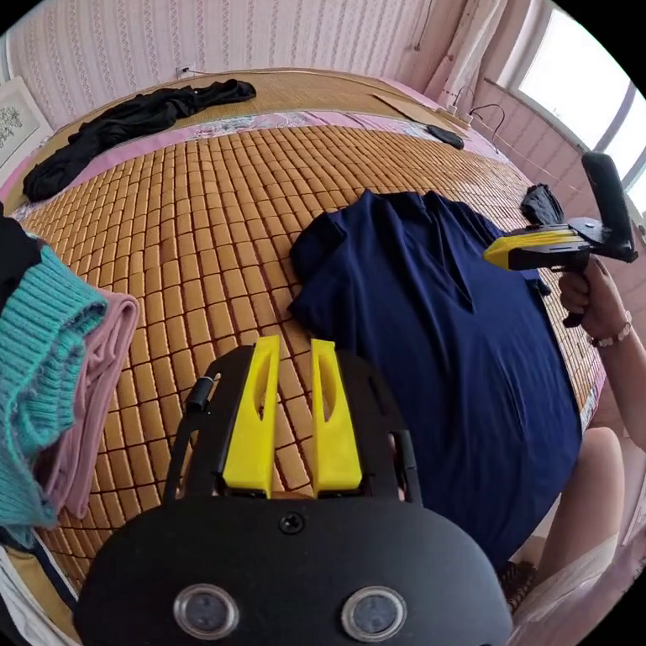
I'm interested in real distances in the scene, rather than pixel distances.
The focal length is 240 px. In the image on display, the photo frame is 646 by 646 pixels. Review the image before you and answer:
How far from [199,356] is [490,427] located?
381 mm

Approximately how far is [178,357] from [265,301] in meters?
0.12

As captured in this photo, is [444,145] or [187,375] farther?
[444,145]

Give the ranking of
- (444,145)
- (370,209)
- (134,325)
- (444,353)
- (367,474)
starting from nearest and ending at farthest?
1. (367,474)
2. (134,325)
3. (444,353)
4. (370,209)
5. (444,145)

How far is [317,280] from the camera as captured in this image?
0.900 feet

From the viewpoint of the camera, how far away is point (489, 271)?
0.38 m

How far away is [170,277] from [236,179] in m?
0.23

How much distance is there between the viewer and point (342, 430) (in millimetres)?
74

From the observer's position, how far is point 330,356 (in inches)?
4.22

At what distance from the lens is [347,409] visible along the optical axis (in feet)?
0.27

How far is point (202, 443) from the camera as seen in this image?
62mm

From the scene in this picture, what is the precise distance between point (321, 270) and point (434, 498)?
30.9cm

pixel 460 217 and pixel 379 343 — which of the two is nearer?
pixel 379 343

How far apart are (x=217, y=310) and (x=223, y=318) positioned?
0.043 ft

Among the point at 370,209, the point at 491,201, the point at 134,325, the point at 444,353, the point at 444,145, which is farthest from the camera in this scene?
the point at 444,145

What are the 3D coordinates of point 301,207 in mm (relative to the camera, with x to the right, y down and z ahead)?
(-32, -185, 355)

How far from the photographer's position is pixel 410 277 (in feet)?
1.06

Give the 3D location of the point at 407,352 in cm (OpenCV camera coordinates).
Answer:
(10.5, 3.5, 28.1)

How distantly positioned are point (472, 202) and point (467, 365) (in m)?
0.46

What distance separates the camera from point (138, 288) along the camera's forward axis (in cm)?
24.3

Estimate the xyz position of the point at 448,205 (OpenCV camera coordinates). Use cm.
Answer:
(25.9, -24.2, 41.8)

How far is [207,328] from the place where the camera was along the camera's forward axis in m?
0.24

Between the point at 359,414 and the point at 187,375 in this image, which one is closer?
the point at 359,414
